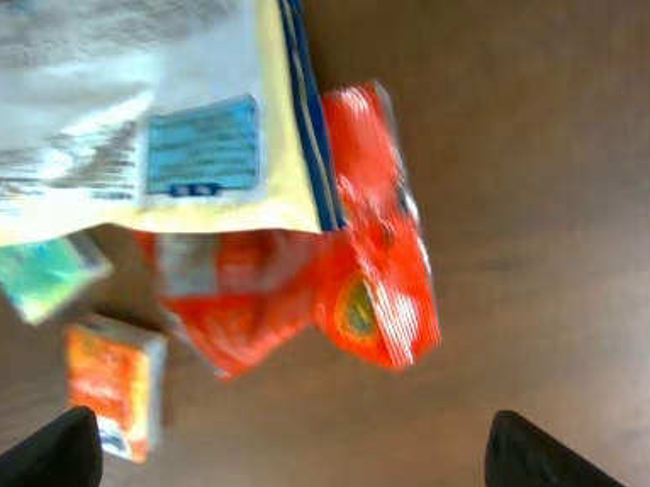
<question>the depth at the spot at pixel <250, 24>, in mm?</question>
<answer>196 millimetres</answer>
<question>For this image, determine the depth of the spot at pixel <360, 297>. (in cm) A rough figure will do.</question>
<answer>22 centimetres</answer>
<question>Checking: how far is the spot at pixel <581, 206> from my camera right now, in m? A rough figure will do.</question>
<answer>0.25 metres</answer>
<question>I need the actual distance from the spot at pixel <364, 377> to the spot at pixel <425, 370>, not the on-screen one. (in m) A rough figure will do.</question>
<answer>0.03 metres</answer>
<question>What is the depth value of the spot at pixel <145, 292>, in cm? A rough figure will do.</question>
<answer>31 centimetres</answer>
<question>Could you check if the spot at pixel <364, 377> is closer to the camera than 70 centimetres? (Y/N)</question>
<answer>Y</answer>
